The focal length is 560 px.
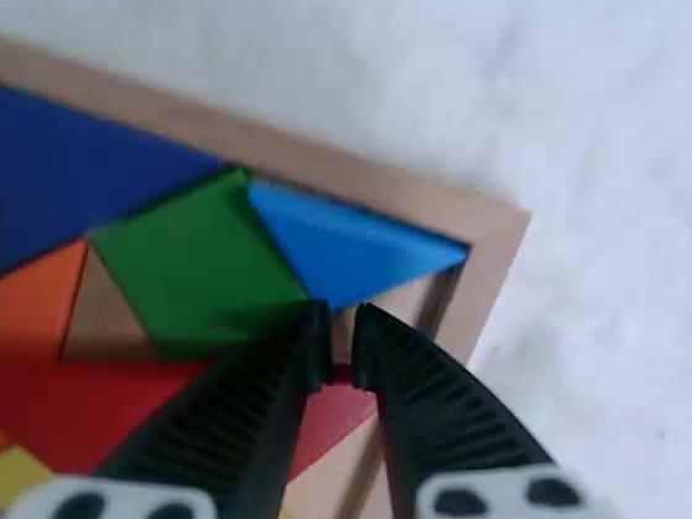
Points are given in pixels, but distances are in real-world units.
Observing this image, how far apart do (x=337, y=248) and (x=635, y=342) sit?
0.074m

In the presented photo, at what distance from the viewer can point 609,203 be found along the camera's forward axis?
121 millimetres

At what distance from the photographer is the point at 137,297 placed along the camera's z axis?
117mm

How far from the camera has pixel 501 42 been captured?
0.371ft

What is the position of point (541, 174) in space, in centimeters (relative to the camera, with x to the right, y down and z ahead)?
(4.2, -1.8, 11.9)

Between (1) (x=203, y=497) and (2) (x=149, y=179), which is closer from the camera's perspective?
(1) (x=203, y=497)

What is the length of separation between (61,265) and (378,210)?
0.213ft

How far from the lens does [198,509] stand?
0.069 metres

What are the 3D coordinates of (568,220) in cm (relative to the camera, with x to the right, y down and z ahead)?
(4.9, -0.9, 12.1)

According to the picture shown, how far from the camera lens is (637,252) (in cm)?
12.3

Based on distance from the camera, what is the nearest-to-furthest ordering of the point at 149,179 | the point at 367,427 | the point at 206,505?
the point at 206,505, the point at 149,179, the point at 367,427

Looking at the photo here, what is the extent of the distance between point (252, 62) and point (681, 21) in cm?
8.8

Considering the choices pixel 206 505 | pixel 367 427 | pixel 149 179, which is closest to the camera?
pixel 206 505

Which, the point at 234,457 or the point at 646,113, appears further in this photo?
the point at 646,113

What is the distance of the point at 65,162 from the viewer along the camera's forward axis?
112 mm

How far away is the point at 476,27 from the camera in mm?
112

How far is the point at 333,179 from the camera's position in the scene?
0.112 m

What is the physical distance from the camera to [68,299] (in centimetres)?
11.7

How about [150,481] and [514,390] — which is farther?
[514,390]

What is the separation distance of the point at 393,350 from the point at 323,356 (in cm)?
1.7

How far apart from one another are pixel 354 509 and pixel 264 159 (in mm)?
89

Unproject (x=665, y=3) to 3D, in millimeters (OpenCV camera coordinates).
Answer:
(65, -52, 111)

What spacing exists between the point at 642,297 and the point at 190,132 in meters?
0.104
